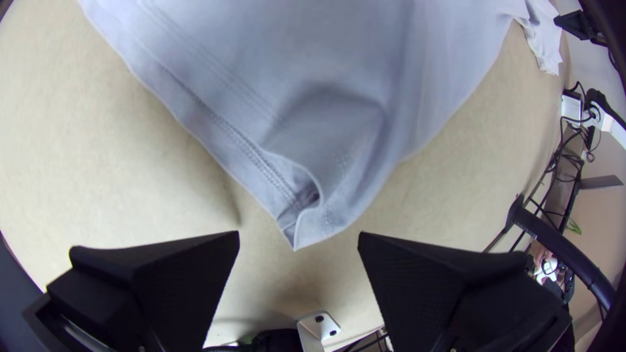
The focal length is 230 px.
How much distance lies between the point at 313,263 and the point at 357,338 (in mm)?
168

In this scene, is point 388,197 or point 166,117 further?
point 388,197

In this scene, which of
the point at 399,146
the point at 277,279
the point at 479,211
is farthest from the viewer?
the point at 479,211

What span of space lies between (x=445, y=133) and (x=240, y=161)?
135 millimetres

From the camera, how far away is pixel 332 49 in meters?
0.098

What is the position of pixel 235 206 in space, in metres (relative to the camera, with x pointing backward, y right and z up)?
(-0.118, -0.034, -0.015)

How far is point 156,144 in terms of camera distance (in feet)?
0.314

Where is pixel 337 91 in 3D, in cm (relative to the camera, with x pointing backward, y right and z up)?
(-10.7, 1.9, 4.4)

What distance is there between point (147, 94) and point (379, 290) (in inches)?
5.59

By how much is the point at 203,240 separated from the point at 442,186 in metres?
0.165

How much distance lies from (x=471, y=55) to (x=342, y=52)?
0.113m

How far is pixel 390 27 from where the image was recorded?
0.097m

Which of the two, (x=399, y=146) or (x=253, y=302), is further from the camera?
(x=253, y=302)

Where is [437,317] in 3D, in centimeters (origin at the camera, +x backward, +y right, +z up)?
(-4.8, 4.1, -4.2)

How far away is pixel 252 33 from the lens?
8.7 cm

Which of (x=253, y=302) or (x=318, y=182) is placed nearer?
(x=318, y=182)

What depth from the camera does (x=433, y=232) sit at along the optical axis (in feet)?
0.552

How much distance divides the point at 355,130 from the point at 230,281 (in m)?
0.126

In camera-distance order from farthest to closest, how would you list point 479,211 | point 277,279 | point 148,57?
point 479,211 > point 277,279 > point 148,57

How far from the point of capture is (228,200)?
11.6cm

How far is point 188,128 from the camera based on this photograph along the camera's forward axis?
0.319 ft

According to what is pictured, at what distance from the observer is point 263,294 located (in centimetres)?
15.1

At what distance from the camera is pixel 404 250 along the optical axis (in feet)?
0.228
